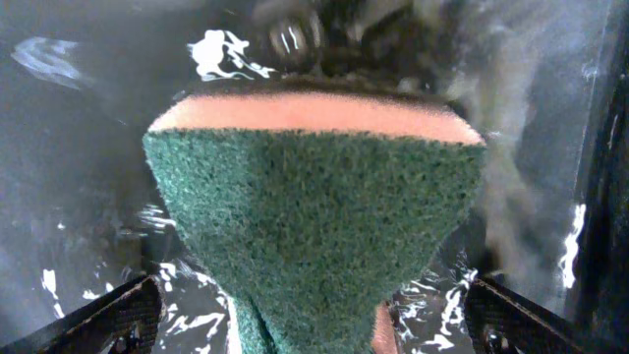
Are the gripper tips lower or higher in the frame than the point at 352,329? Higher
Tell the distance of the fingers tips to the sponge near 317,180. Roughly 5.3 centimeters
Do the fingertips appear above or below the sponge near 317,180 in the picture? Below
